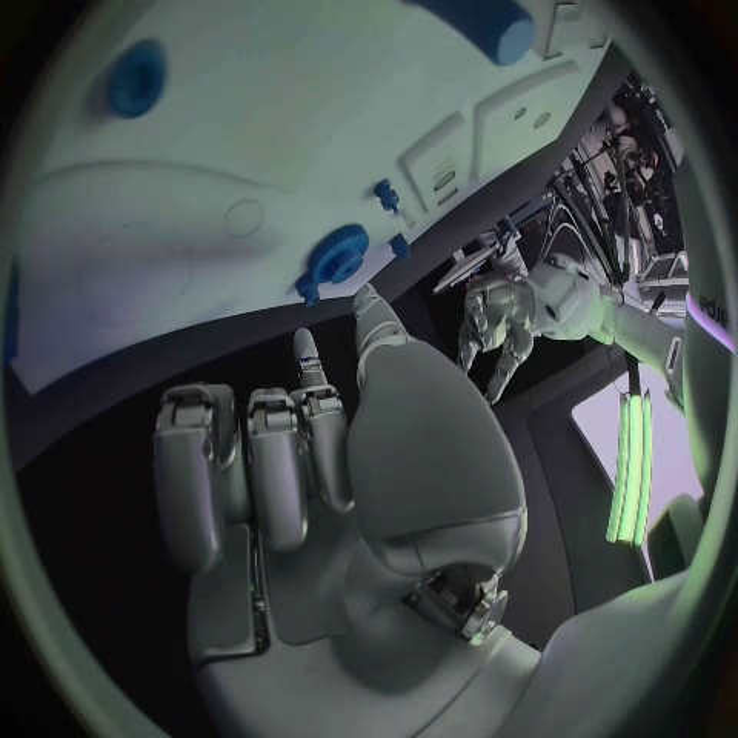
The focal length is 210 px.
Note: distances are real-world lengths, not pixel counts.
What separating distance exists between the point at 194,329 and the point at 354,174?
15.9cm

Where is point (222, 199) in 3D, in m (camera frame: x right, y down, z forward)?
(-0.065, -0.063, 0.070)

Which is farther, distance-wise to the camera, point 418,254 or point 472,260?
point 472,260

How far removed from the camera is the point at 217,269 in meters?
0.11

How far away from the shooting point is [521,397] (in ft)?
7.79

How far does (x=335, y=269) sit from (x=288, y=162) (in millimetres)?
106

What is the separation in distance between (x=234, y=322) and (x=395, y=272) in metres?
0.32

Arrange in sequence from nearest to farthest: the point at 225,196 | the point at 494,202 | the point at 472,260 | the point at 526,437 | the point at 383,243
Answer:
the point at 225,196, the point at 383,243, the point at 494,202, the point at 472,260, the point at 526,437

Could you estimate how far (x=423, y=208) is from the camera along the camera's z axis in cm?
19.6

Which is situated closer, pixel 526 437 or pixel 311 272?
pixel 311 272

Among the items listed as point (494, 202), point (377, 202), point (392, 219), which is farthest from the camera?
point (494, 202)

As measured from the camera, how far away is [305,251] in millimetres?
155

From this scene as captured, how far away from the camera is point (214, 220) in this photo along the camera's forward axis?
0.08 m

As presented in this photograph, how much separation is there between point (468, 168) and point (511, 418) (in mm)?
2841

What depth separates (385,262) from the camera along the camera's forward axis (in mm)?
295

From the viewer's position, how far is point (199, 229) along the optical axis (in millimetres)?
73

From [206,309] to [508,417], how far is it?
3011 millimetres

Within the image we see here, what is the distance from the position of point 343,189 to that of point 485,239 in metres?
1.70

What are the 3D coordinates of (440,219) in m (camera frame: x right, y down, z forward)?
(0.111, -0.173, 0.255)

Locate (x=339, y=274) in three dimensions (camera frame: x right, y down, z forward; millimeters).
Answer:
(-22, -70, 180)

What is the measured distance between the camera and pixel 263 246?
119mm

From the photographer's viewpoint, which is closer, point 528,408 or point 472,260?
point 472,260

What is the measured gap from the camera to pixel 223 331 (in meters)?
0.18
